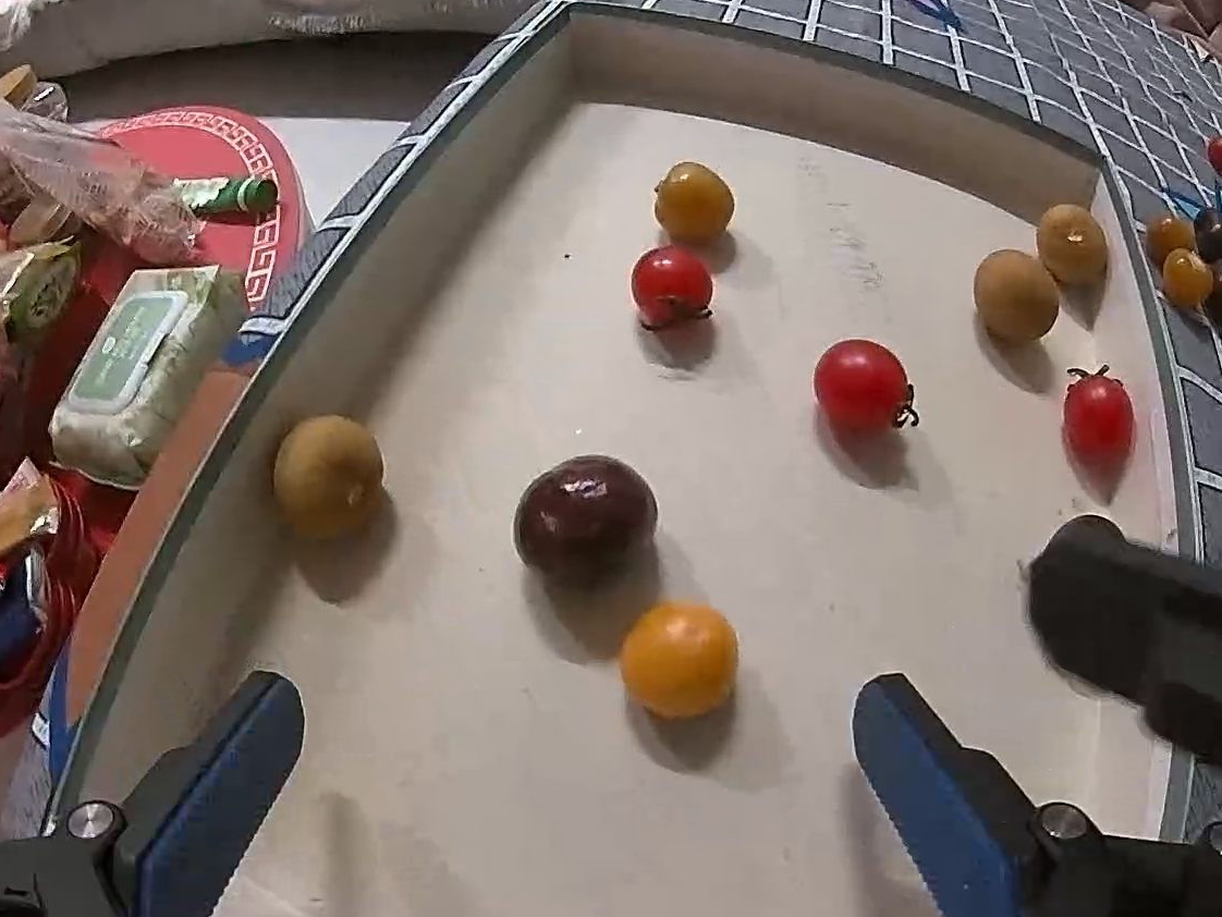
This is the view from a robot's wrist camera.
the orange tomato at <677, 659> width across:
0.9 inches
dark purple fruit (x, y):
<585, 521>
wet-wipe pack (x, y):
<147, 363>
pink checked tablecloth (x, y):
not in view
